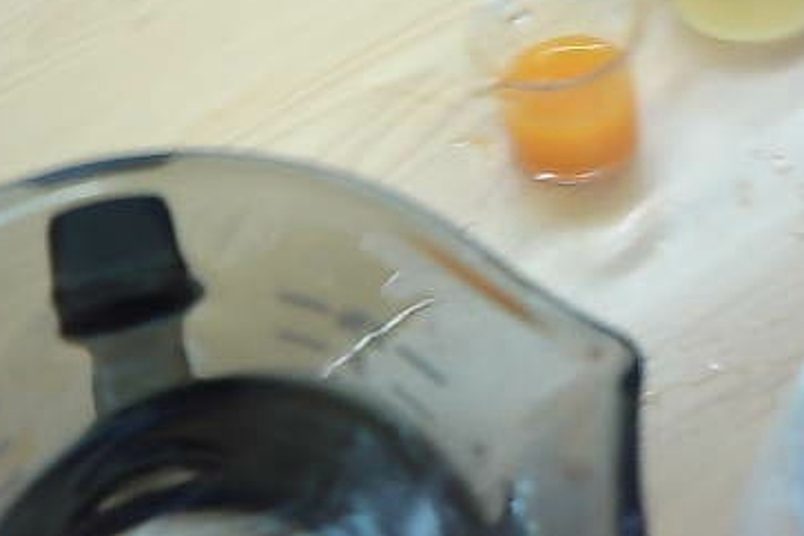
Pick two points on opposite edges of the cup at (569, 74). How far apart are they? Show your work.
Physical size ≈ 5.2 cm
Endpoints: (490, 71), (632, 77)
Size in the image = √((632 - 490)² + (77 - 71)²) = 142 px
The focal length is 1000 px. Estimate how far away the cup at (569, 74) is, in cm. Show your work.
Depth = focal length · physical size / size in the image = 1000 · 5.2 / 142 = 36.6 cm
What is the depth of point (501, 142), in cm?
40.6
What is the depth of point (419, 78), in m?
0.442
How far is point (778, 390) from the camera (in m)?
0.311
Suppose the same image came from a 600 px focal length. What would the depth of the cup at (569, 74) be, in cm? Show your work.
Depth = focal length · physical size / size in the image = 600 · 5.2 / 142 = 22.0 cm
